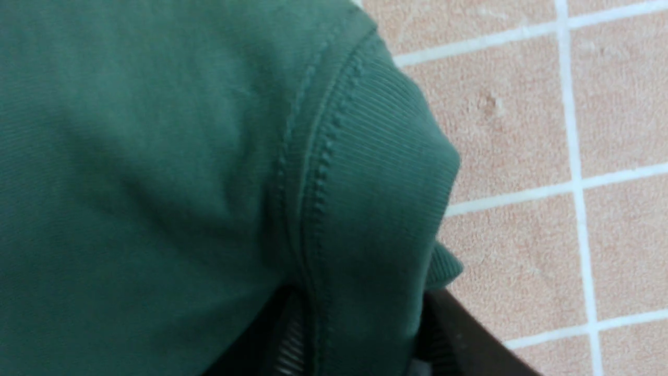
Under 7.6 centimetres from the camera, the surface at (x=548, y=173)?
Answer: nope
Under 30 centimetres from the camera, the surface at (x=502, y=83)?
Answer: yep
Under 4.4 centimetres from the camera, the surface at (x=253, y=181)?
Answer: nope
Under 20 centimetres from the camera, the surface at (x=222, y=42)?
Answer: yep
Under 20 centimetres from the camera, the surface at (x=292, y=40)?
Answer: yep
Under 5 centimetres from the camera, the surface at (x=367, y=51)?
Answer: nope
